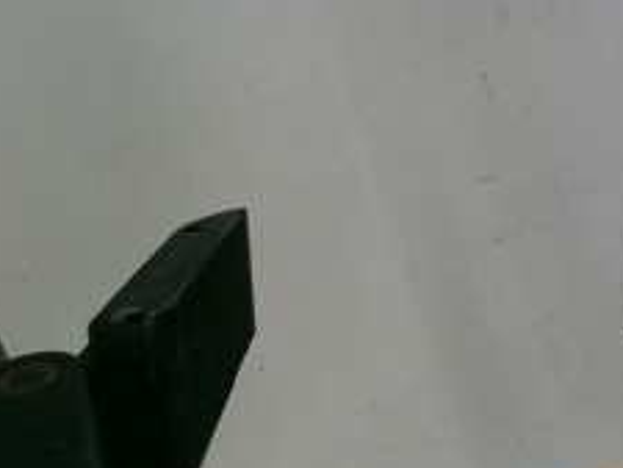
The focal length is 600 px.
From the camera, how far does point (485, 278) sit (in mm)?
259

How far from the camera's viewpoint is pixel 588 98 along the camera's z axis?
0.250m

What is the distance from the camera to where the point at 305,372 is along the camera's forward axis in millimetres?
268

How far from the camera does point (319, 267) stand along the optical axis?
0.868 ft

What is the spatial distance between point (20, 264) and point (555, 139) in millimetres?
238

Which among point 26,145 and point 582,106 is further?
point 26,145

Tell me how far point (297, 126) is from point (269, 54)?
33 millimetres

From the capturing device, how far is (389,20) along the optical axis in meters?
0.255

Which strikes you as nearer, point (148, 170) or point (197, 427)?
point (197, 427)

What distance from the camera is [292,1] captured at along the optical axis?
258 mm

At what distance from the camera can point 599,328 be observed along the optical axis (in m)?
0.256

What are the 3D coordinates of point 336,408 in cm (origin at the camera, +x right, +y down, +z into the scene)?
(1.2, 7.7, 26.8)

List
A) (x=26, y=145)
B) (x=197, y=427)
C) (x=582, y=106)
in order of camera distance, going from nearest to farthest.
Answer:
(x=197, y=427) < (x=582, y=106) < (x=26, y=145)

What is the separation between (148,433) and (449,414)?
0.214 m

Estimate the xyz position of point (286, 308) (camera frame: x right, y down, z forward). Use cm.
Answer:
(-1.0, 3.2, 26.7)

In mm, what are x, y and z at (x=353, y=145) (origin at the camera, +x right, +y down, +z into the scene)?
(18, -38, 260)

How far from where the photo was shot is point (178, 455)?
76 millimetres

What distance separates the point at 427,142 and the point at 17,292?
18.8 centimetres

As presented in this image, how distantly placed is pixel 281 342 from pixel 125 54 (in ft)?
0.461

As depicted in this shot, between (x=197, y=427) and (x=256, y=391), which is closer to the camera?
(x=197, y=427)

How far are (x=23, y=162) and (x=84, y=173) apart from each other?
0.026m

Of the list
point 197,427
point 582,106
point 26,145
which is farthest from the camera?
point 26,145

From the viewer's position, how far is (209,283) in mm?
84
